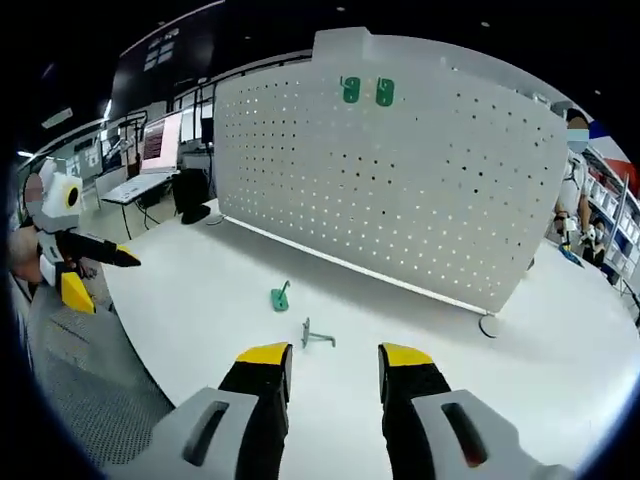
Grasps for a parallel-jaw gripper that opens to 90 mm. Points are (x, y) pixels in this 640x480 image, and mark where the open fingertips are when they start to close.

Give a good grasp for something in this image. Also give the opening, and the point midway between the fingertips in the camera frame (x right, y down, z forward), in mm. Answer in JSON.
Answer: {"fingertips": [[295, 329], [325, 331]], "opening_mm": 42, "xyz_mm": [-30, 116, 270]}

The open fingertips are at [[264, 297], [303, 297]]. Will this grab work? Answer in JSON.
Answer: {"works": true}

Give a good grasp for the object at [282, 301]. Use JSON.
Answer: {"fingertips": [[267, 298], [300, 297]]}

